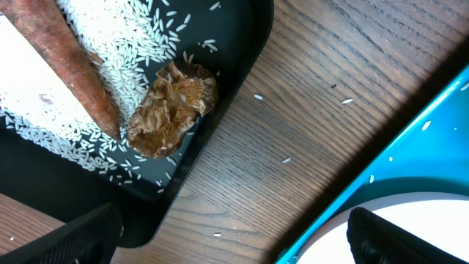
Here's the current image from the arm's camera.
### Would shifting the gripper slightly leftward, as seen by the camera, bring it nearer to the sausage near (x=34, y=15)?
Yes.

### If a hand at the photo's centre retreats from the sausage near (x=34, y=15), does it go left or right?
Right.

